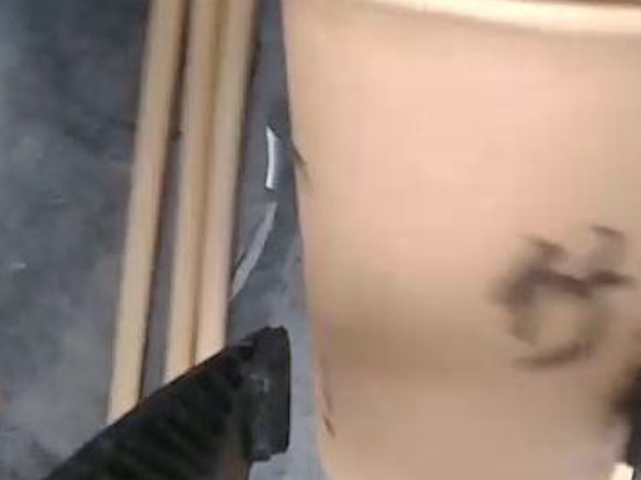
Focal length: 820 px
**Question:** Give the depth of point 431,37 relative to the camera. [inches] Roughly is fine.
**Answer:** 3 in.

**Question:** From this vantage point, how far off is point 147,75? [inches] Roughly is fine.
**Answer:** 6 in.

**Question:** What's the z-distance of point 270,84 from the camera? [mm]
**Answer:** 162 mm.

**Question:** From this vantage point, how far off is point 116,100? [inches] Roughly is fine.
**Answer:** 6 in.

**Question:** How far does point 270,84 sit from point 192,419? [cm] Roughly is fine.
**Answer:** 8 cm.

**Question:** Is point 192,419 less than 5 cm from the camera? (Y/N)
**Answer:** N.

